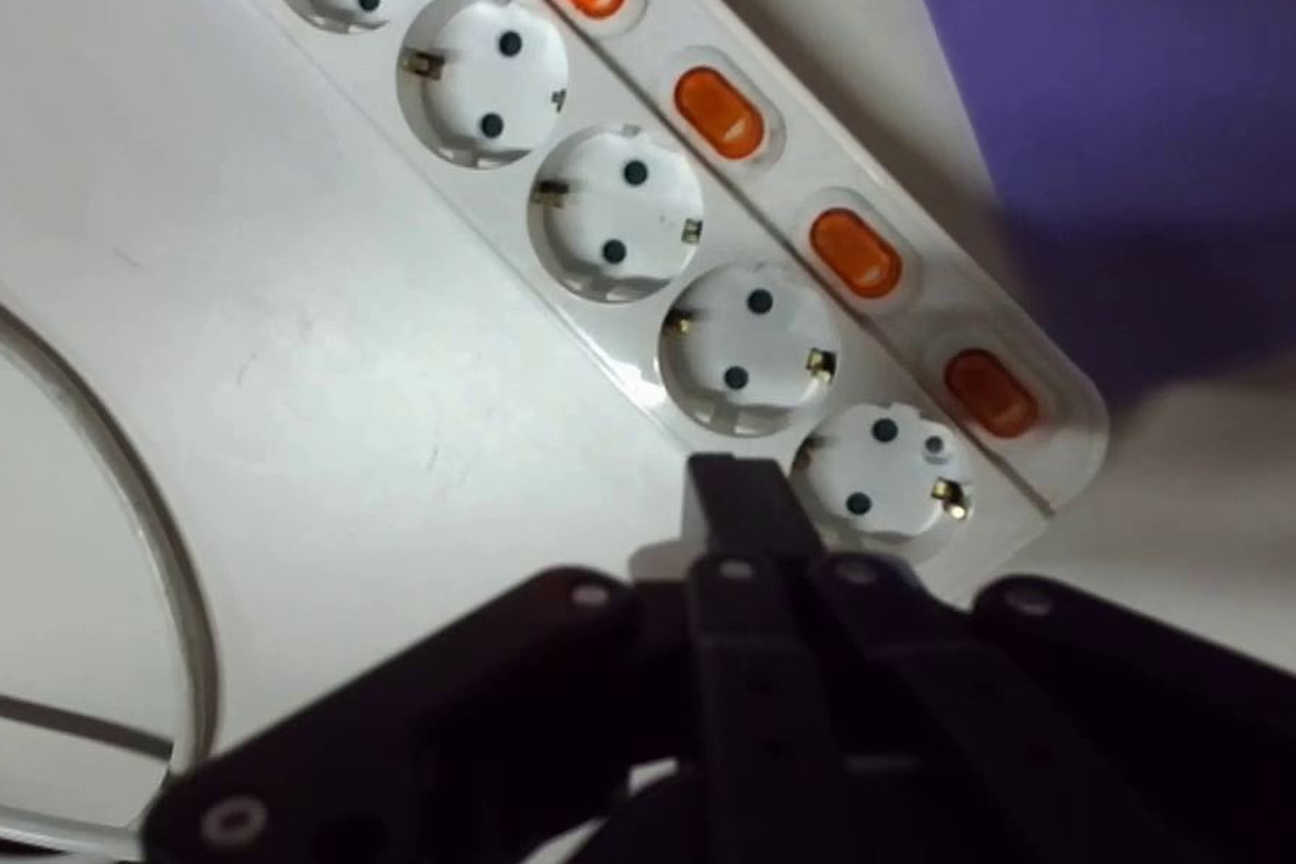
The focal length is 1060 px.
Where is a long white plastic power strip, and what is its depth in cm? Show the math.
Pixel: (789, 316)
Opposite edges: (521, 277), (760, 43)
Span in pixels = sqrt((760 - 521)^2 + (277 - 43)^2) = 334 px
Physical span ≈ 7.2 cm
Depth = focal length * physical span / span in pixels = 1060 * 7.2 / 334 = 22.9 cm
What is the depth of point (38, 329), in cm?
31.3
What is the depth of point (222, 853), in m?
0.08
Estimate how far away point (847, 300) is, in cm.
23.2
